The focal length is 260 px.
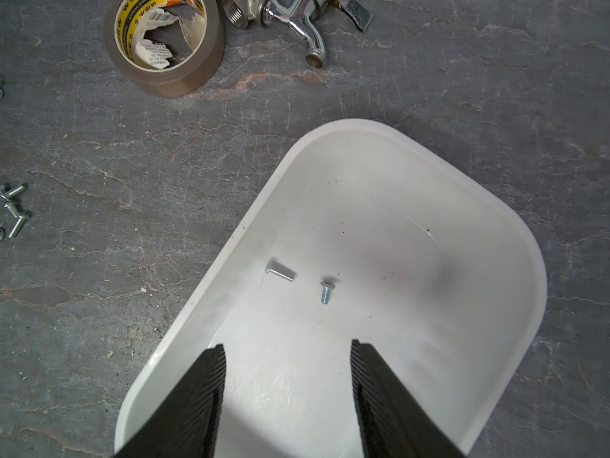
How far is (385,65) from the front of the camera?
226 mm

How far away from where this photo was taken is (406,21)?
0.230 meters

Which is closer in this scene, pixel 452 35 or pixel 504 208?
pixel 504 208

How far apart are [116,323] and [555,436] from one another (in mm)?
348

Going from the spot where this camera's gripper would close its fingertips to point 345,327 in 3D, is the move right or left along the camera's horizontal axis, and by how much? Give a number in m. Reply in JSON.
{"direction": "right", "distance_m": 0.037}

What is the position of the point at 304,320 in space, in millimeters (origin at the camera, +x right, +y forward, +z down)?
(-1, 204, 66)

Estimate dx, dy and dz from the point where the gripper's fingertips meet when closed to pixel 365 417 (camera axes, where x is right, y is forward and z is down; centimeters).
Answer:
(2.7, -0.6, 1.2)

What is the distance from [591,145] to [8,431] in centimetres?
52.0

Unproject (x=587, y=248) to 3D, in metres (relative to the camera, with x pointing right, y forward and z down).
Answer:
(0.221, 0.218, 0.014)

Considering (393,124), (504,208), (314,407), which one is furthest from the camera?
(393,124)

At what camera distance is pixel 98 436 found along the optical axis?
19.7 centimetres

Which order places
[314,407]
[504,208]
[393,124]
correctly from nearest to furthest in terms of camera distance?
[504,208], [314,407], [393,124]

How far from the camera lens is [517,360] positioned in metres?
0.146

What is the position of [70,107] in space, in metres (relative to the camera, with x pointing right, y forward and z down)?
(-0.215, 0.216, -0.104)

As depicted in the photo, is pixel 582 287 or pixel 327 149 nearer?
pixel 327 149

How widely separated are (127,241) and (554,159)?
36.2cm

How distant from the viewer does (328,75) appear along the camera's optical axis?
22.4 cm

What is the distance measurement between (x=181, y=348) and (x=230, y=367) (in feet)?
0.192

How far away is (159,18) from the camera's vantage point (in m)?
0.216

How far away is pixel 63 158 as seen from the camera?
0.698ft

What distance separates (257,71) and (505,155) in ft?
0.724

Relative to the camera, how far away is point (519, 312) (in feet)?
0.506

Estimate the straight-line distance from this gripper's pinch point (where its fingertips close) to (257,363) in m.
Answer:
0.120

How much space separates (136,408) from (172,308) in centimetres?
7.5

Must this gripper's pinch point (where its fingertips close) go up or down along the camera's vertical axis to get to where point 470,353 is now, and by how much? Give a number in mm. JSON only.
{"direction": "down", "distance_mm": 23}

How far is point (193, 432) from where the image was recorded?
75mm
